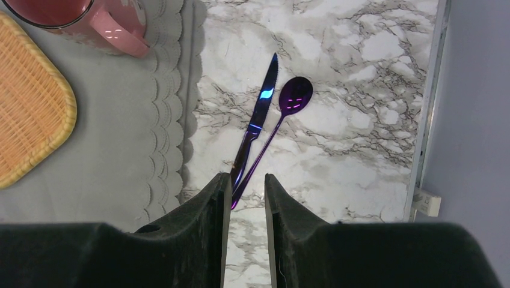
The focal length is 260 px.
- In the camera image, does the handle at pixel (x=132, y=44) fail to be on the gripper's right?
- Yes.
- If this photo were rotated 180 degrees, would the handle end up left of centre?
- No.
